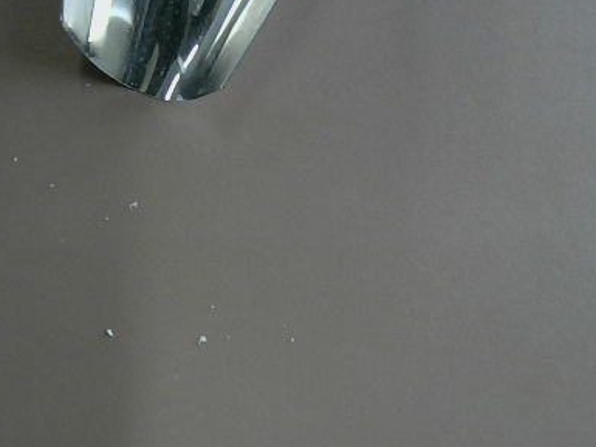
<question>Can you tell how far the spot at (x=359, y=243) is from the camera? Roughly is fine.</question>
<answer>31 cm.</answer>
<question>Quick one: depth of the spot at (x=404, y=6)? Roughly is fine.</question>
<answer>30 cm.</answer>
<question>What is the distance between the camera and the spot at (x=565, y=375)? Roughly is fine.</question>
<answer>32 cm.</answer>
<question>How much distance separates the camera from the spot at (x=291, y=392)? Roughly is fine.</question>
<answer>31 cm.</answer>
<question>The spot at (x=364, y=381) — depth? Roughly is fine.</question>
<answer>31 cm.</answer>
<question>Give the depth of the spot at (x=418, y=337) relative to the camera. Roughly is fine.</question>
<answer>31 cm.</answer>
